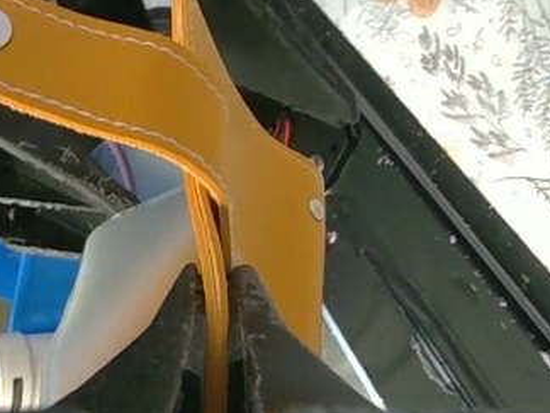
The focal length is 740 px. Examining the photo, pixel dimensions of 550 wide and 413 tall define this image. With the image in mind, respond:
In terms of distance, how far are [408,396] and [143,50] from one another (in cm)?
39.0

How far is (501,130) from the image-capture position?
420 mm

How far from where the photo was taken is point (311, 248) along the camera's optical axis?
183 mm

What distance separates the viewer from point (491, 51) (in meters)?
0.43

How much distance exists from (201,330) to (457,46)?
1.234ft

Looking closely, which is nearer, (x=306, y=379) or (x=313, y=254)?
(x=306, y=379)

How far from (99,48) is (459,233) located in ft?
1.17

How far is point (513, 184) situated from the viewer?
0.41m

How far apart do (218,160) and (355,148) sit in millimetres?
392

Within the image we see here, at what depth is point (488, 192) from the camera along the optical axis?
429 mm

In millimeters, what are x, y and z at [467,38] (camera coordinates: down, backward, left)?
(-100, -439, -113)

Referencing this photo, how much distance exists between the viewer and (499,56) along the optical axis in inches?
16.59

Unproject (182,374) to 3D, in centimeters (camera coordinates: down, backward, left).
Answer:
(2.0, -8.9, 1.1)

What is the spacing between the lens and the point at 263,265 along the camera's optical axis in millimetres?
160

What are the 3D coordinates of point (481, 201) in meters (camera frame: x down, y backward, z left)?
(-0.003, -0.434, -0.118)

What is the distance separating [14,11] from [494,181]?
1.147ft

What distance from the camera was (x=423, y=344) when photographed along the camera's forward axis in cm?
46.3

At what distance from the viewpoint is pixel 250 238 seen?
0.16 meters
